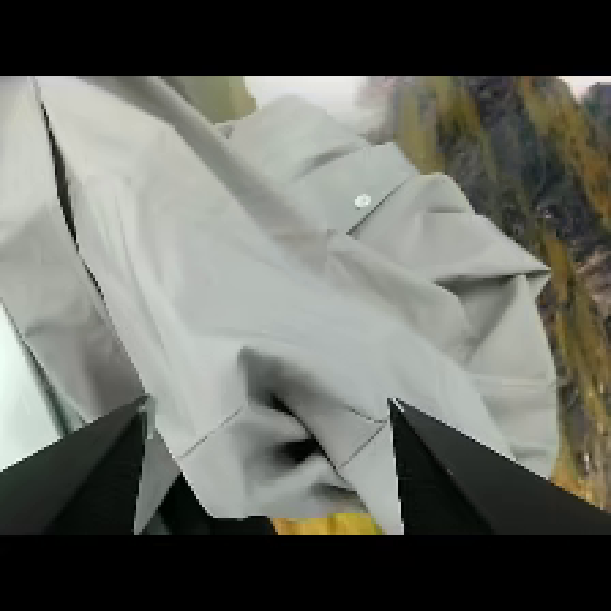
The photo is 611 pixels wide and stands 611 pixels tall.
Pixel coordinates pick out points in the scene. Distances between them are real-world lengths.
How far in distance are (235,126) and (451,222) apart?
0.769ft

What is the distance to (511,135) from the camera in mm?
564

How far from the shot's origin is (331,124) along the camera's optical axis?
570 mm

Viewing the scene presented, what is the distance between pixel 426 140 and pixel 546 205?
0.402 ft

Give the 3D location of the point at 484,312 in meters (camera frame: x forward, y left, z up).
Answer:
(0.476, -0.167, 0.021)

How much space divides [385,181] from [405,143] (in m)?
0.09

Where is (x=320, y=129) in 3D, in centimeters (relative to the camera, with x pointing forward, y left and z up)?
(56.9, -5.1, 19.1)

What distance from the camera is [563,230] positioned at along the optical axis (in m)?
0.52

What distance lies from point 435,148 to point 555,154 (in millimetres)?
101

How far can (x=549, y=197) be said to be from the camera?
53.2cm

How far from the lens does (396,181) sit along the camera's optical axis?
510 mm

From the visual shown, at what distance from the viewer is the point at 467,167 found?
0.56m

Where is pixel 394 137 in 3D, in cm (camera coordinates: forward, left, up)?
(58.2, -12.0, 18.8)

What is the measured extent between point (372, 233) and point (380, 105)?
181mm

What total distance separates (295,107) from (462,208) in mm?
197

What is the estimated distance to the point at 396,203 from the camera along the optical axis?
50.4 cm

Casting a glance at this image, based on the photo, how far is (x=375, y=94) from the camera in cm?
61.1

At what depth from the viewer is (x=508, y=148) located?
0.56 m
